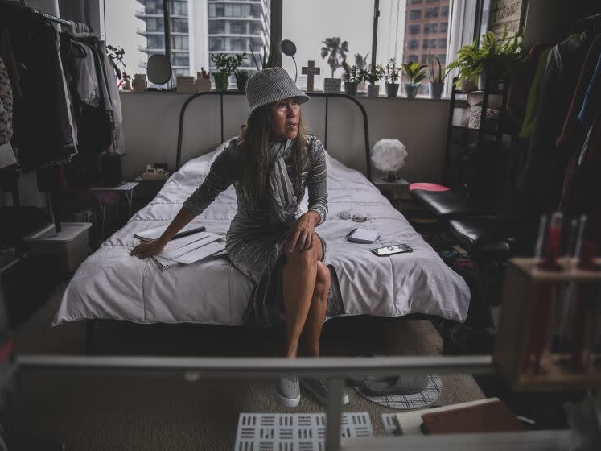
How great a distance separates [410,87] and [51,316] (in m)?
3.17

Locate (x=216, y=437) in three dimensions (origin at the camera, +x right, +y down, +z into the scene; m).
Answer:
(-0.27, 0.69, 1.54)

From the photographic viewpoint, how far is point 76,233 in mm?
2929

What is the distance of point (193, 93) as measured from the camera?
3.95m

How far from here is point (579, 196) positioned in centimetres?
206

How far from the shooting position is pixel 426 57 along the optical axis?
14.0ft

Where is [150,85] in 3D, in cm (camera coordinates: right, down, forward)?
(-131, -121, 414)

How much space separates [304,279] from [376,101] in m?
2.80

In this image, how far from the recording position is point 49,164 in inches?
101

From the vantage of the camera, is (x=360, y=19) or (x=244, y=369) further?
(x=360, y=19)

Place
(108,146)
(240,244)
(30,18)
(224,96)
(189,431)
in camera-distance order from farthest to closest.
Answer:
(224,96), (108,146), (30,18), (240,244), (189,431)

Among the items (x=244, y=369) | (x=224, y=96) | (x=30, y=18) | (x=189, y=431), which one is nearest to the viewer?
(x=244, y=369)

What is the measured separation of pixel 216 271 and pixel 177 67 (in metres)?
2.97

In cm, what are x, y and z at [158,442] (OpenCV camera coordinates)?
(-46, 69, 153)

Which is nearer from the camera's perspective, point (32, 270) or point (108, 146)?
point (32, 270)

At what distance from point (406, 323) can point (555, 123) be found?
1.31 metres

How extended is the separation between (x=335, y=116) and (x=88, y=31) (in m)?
1.98

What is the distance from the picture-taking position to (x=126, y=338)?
2144mm

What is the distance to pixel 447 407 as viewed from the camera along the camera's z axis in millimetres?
1134

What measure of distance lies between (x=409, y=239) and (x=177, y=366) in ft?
5.57

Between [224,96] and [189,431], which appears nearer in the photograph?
[189,431]

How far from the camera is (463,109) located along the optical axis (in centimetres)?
378

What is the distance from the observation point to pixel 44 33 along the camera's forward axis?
252 centimetres
